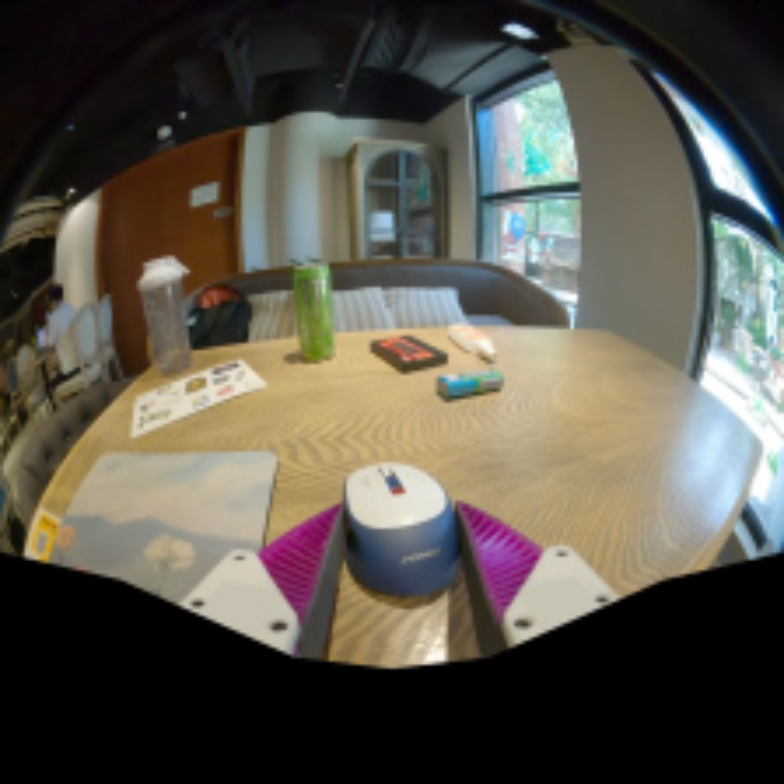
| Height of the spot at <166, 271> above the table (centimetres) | 19 |
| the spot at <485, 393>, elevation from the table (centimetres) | 0 |
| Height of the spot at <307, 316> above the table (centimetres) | 7 |
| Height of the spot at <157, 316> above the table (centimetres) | 11 |
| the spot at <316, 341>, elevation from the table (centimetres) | 3 |
